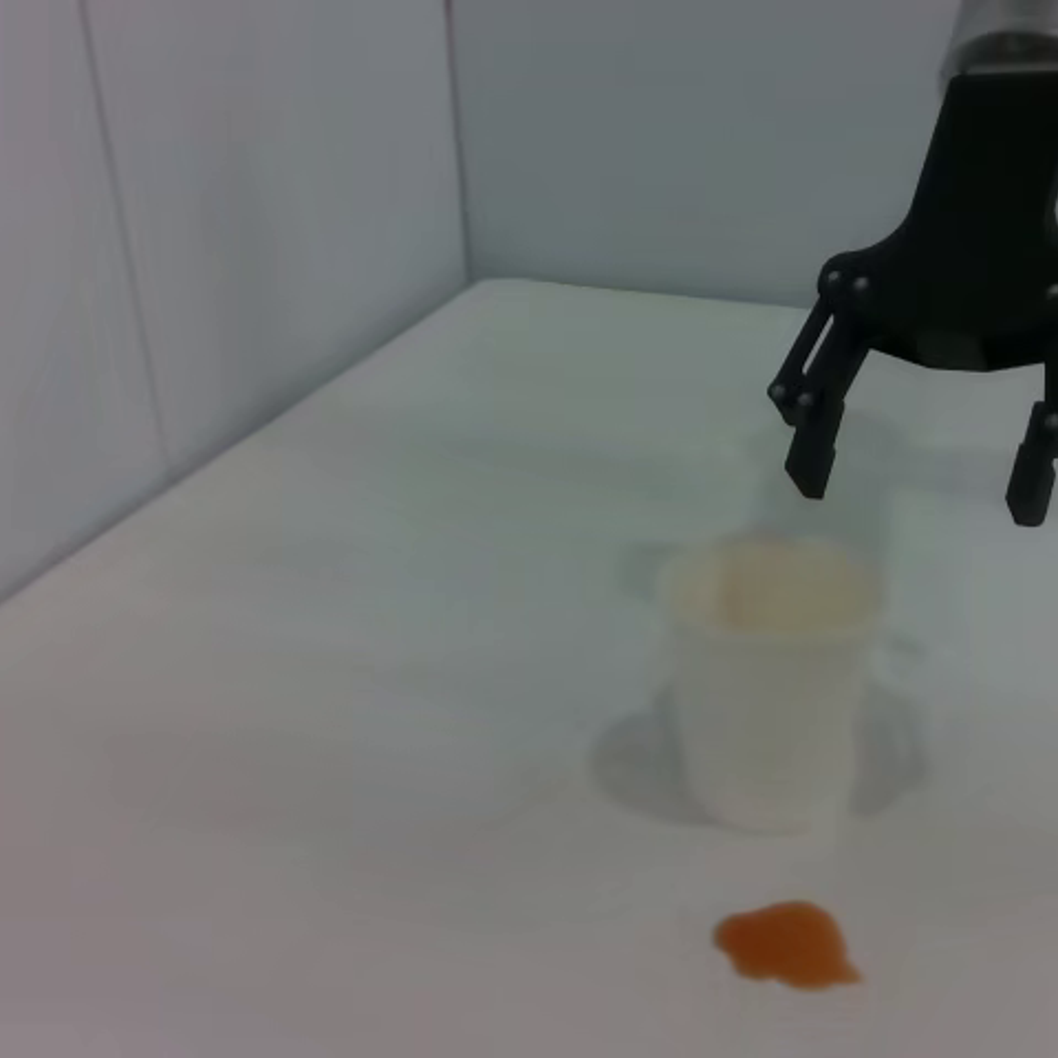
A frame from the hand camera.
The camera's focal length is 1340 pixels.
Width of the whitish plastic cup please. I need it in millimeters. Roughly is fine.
I'd estimate 62 millimetres.
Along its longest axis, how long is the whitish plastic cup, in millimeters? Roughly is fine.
Looks like 98 millimetres.
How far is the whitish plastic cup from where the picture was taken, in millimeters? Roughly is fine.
Roughly 431 millimetres.
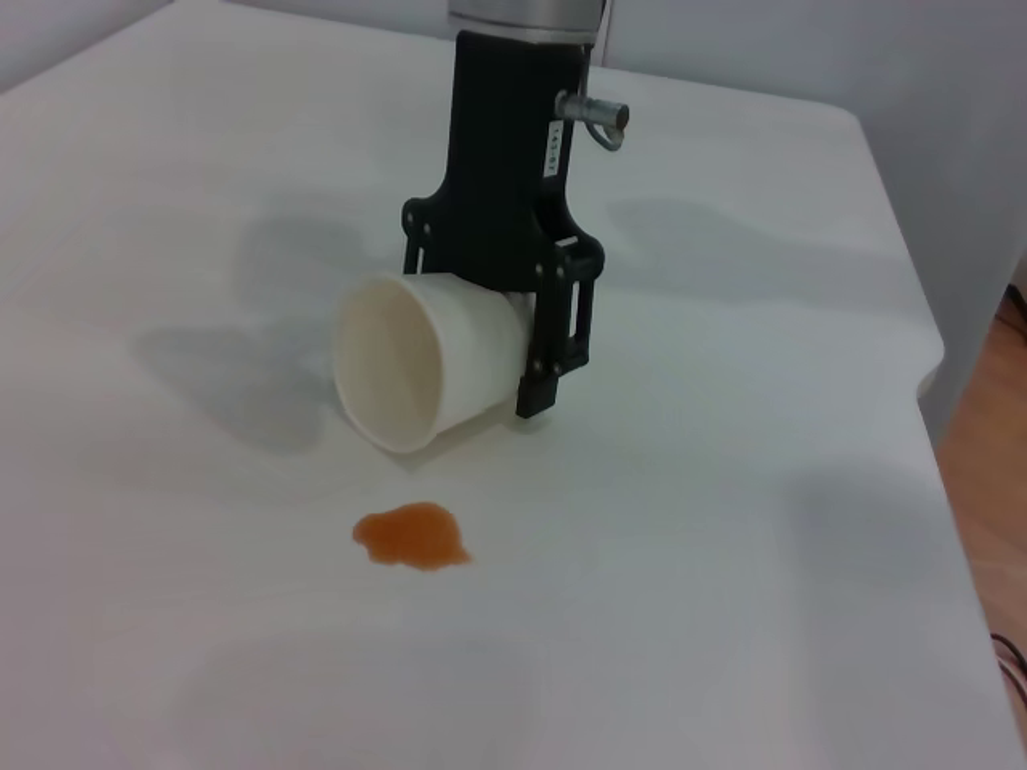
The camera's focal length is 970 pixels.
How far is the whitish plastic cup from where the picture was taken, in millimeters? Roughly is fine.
Roughly 385 millimetres.
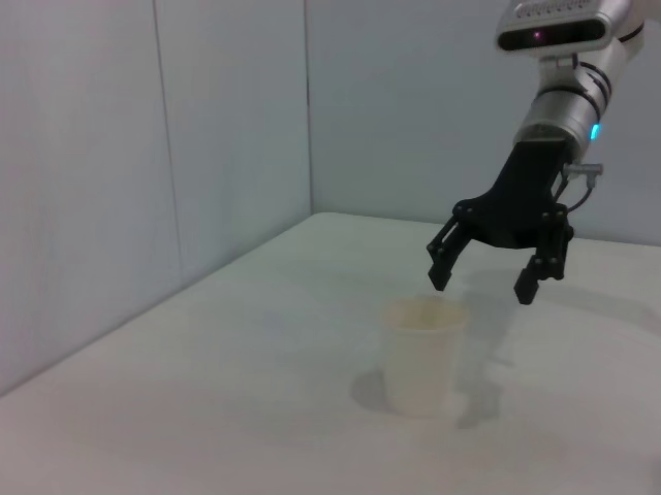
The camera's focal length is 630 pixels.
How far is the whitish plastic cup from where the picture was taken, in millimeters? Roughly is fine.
Roughly 475 millimetres.
